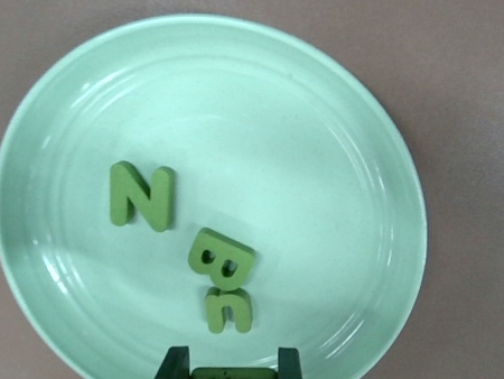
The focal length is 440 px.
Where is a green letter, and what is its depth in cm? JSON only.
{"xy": [132, 195], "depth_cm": 20.8}
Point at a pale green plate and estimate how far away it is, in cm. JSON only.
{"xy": [291, 163], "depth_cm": 20.2}
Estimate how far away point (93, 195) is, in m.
0.21
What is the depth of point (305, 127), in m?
0.19
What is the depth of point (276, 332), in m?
0.23
